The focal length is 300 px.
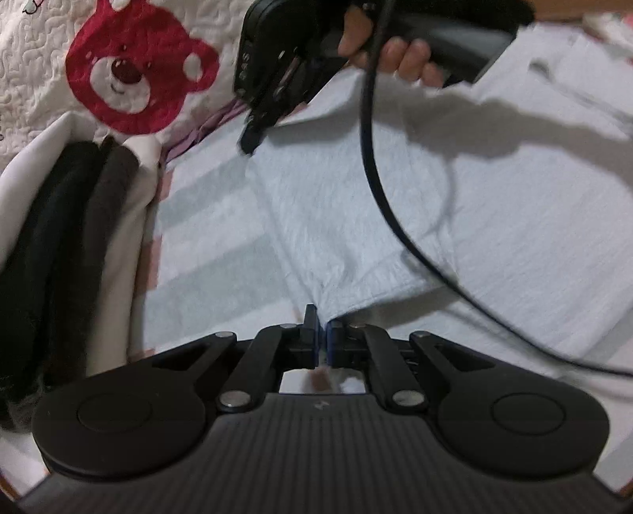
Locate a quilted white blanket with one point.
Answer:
(35, 59)

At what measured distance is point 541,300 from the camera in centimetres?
13.8

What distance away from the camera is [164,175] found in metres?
0.38

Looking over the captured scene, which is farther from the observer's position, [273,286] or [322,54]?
[273,286]

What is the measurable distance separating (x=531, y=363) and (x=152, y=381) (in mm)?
178

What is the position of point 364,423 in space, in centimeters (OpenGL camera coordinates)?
(1.0, -3.7, -5.4)

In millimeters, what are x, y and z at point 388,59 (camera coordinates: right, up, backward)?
(44, 120, -158)

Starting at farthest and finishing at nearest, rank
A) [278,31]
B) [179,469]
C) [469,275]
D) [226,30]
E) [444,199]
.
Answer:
[226,30], [444,199], [469,275], [278,31], [179,469]

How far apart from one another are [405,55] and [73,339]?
0.31 metres

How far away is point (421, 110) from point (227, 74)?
26.5 centimetres

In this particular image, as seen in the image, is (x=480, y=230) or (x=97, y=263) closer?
(x=480, y=230)

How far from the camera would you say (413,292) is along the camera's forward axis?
15.7 cm

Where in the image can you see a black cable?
(371, 167)

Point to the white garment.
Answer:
[395,206]

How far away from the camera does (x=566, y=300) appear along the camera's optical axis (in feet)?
0.43

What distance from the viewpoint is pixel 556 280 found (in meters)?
0.14

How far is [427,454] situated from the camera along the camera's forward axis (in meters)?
0.04

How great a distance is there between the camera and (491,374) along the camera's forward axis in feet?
0.21

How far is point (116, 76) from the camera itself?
29.6 centimetres

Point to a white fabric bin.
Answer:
(23, 185)

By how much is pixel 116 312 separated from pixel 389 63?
11.92 inches
